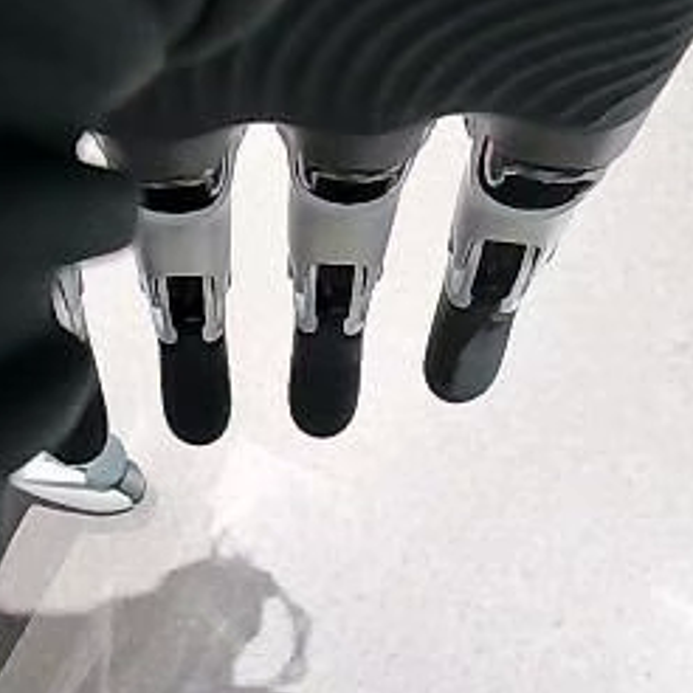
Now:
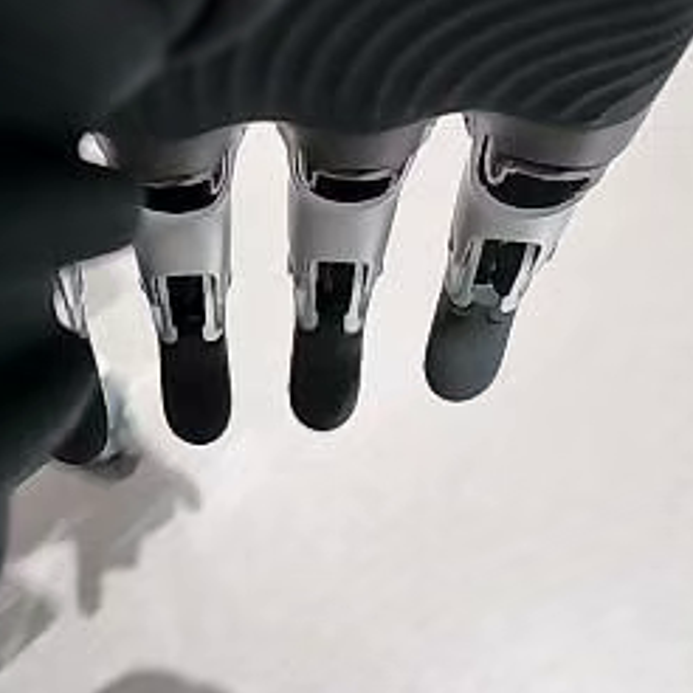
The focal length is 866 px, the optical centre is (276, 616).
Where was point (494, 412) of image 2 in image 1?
hidden
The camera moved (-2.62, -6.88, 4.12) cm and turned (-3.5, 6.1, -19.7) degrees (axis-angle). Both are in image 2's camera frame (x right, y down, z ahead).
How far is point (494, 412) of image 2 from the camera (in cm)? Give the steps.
In image 1: hidden, so can't triangulate
Depth by eye: about 68.1 cm
